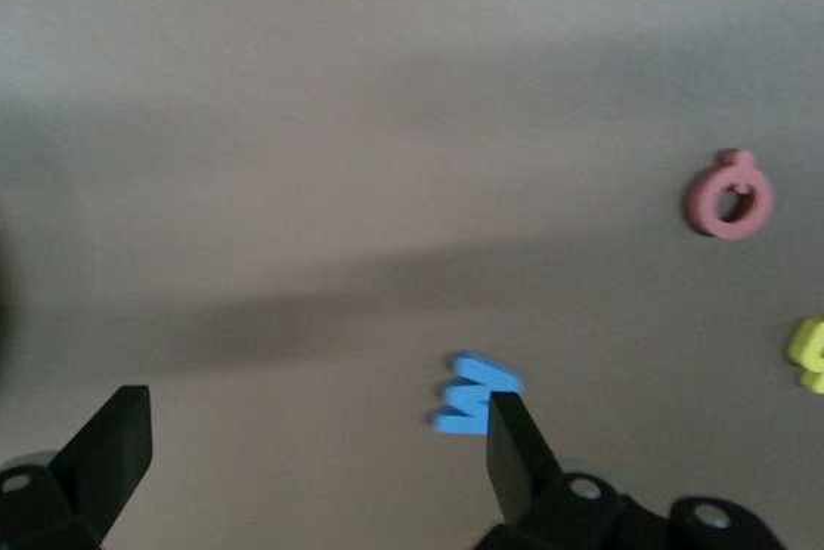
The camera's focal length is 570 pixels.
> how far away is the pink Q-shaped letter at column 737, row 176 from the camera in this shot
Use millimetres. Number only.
245
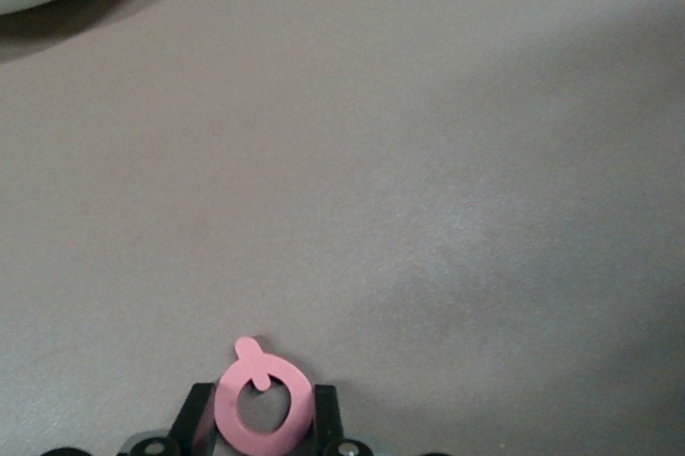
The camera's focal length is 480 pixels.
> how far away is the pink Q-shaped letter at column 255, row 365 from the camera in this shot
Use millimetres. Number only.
160
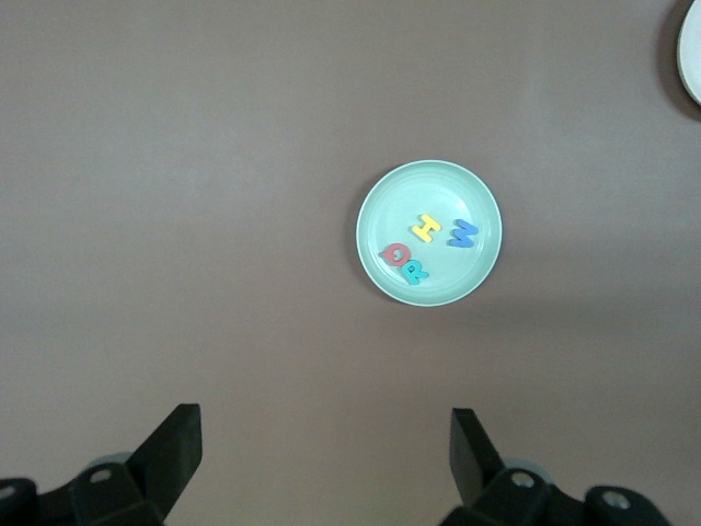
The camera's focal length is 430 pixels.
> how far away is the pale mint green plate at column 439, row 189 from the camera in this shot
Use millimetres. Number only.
589
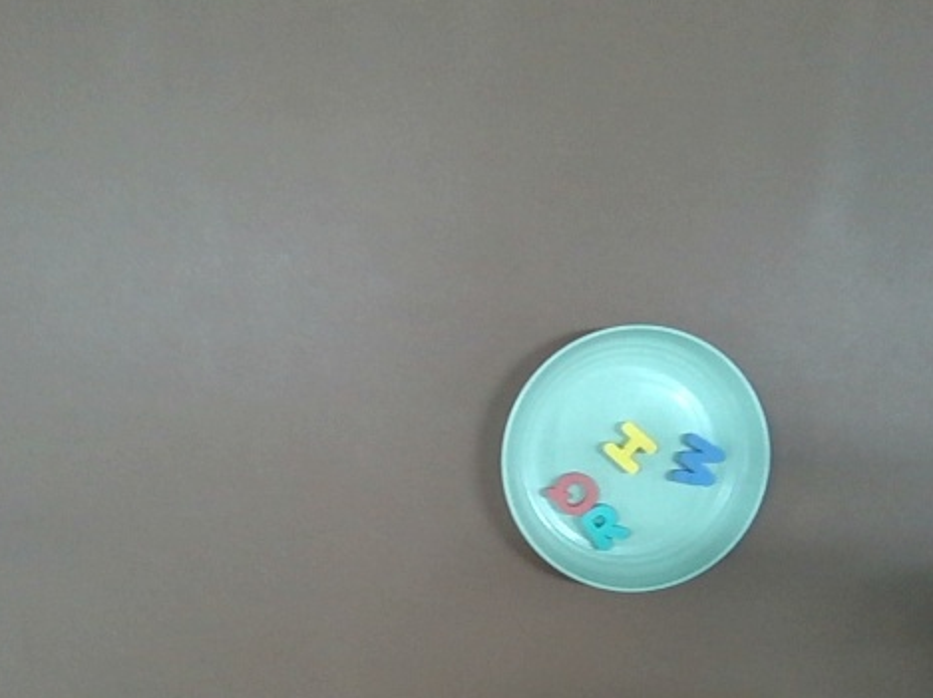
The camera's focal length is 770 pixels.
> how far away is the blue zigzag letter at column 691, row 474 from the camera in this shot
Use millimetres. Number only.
587
